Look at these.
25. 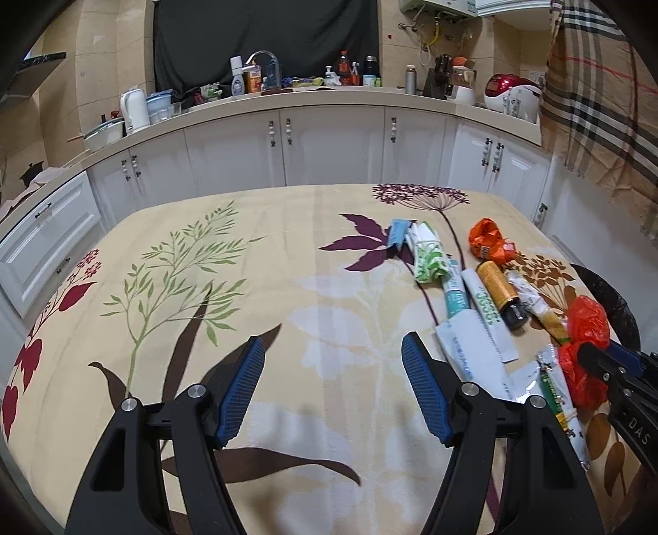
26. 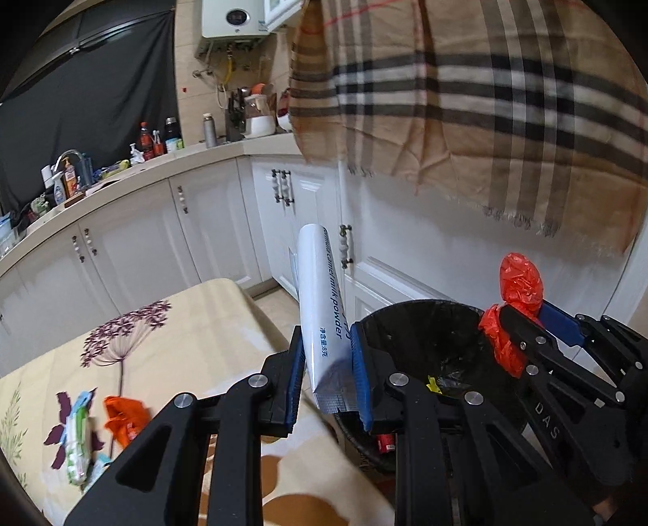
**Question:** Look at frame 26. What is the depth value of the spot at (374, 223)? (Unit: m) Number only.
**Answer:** 0.525

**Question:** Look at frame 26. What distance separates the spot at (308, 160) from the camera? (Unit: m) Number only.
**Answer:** 0.453

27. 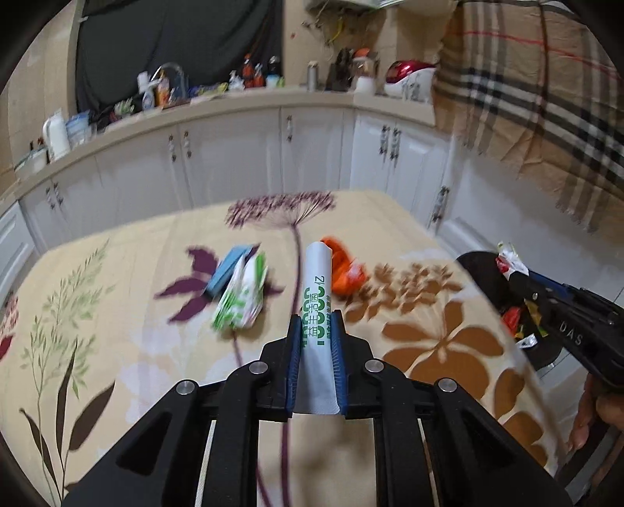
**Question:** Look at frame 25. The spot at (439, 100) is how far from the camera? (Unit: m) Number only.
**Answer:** 0.838

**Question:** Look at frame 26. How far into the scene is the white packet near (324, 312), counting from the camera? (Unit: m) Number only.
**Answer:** 0.112

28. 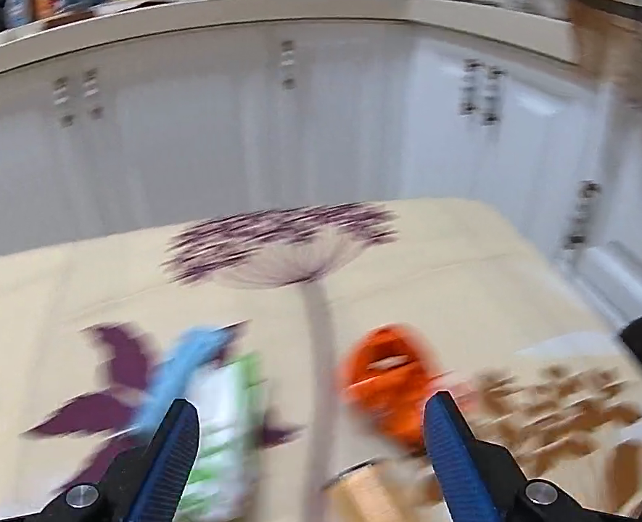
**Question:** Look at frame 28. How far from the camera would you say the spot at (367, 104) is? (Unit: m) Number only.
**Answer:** 1.079

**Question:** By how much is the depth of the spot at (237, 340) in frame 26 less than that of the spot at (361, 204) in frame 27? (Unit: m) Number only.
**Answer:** 0.127

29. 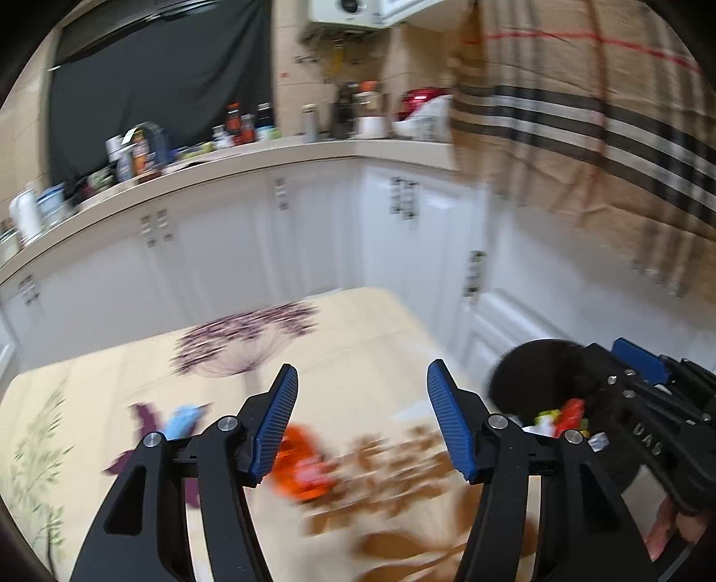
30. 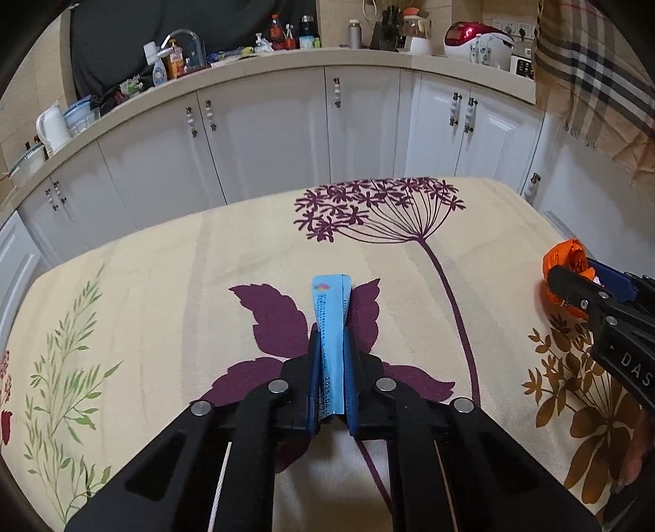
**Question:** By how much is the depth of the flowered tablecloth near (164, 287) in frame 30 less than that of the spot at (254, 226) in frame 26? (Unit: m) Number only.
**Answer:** 0.940

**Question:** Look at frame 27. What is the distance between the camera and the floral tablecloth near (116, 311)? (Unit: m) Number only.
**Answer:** 0.190

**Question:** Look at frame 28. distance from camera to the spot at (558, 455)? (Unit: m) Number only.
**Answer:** 0.177

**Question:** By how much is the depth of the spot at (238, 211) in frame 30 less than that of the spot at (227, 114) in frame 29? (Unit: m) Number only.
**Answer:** 0.861

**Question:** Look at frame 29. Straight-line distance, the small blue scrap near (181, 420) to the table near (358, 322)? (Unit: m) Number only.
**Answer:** 0.208

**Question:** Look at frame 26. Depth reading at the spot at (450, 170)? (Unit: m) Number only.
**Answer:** 0.280

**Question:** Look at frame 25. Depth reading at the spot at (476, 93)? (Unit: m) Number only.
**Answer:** 0.918

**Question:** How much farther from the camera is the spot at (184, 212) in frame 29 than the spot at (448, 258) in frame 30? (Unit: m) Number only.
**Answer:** 0.600

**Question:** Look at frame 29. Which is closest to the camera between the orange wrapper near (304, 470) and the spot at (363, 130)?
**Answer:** orange wrapper near (304, 470)

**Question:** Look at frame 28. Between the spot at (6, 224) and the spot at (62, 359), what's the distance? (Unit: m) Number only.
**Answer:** 0.959

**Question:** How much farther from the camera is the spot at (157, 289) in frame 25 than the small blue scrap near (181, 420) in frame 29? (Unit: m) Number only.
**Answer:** 0.038

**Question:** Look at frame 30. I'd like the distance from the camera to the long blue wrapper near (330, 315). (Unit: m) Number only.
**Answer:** 0.128

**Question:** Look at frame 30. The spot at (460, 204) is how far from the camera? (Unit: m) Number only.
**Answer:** 0.219

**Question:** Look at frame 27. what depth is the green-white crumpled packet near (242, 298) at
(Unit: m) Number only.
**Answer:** 0.186

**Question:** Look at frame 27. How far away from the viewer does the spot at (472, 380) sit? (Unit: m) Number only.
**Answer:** 0.149

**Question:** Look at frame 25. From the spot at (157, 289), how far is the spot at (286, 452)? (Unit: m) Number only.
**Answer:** 0.210

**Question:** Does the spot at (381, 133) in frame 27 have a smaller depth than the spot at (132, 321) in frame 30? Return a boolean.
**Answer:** false

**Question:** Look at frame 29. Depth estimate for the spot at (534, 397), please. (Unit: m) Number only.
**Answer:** 0.359

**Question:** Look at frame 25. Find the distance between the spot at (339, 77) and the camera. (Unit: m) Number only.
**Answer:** 1.212

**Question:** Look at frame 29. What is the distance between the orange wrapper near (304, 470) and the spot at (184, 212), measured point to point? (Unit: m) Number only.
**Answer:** 0.952

